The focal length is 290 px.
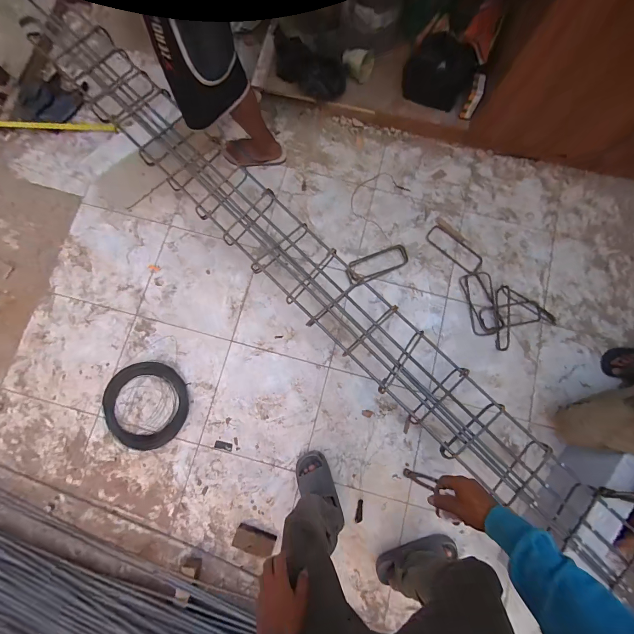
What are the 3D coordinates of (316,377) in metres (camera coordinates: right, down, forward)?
(-0.001, 0.237, 1.146)

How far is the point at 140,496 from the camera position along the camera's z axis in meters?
1.064

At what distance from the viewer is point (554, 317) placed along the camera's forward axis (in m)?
1.219

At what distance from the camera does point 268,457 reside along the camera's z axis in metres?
1.096

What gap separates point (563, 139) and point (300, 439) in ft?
5.230

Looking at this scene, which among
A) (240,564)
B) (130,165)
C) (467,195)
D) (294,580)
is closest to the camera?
(294,580)

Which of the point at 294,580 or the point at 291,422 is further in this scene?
the point at 291,422

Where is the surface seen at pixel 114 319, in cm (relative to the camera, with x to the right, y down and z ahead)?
(-80.5, 1.0, 116.7)

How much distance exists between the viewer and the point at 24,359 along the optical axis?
1.122 metres

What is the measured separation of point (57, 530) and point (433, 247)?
1.775 metres

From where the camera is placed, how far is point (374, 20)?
1198 millimetres

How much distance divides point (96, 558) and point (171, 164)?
4.693ft

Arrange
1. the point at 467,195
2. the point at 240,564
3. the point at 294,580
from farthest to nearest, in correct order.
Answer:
the point at 467,195 > the point at 240,564 > the point at 294,580

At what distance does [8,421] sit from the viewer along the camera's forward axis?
1.100m

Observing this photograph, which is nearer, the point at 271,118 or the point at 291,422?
the point at 291,422

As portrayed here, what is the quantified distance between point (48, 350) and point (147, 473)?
61.5 cm

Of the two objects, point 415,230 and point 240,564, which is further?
point 415,230

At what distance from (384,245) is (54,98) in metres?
1.613

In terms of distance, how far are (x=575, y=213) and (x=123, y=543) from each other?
2268mm

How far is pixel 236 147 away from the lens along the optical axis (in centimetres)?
123.8

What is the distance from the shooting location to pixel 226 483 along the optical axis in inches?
42.50

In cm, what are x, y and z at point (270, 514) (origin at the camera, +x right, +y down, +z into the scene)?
(-16.6, 71.3, 105.9)

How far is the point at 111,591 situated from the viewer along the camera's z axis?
1.003 m
